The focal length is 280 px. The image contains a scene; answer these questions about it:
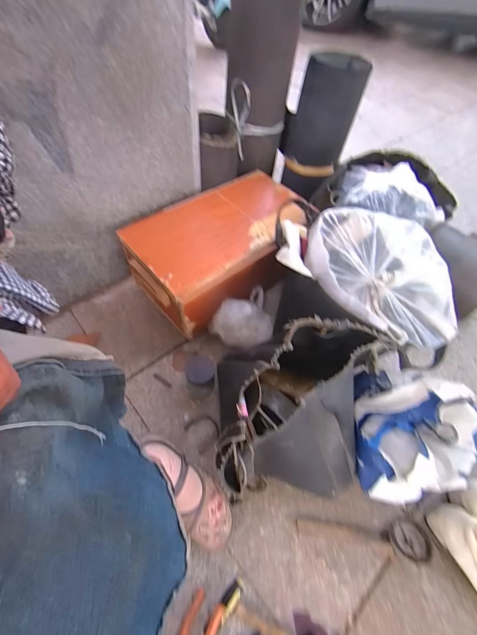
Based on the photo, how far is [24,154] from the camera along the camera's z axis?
0.48 meters

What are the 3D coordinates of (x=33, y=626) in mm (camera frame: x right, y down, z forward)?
(-105, 159, 144)

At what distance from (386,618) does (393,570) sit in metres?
0.07

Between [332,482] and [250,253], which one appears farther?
[250,253]

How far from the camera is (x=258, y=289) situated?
76.3cm

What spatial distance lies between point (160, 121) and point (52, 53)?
0.680ft

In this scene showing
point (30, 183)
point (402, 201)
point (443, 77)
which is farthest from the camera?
point (443, 77)

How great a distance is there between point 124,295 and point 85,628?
691mm

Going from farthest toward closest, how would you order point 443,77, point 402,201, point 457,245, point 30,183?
point 443,77 → point 457,245 → point 402,201 → point 30,183

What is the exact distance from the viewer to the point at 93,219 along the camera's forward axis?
635 mm

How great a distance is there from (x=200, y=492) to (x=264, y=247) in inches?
20.41

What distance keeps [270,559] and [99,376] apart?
1.474 ft

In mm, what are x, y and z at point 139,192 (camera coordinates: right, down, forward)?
(-234, -296, 667)

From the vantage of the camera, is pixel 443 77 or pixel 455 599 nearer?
pixel 455 599

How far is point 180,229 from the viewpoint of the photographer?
66.8 centimetres

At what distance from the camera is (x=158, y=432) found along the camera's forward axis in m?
0.59

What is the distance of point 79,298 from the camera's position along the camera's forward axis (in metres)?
0.75

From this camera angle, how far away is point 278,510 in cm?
53.6

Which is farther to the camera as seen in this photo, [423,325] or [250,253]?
[250,253]

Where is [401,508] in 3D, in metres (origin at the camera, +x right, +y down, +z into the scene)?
(0.317, 0.374, 0.548)

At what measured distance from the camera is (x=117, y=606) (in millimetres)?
180

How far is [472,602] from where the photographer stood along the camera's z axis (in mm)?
484

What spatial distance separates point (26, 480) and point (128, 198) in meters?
0.62
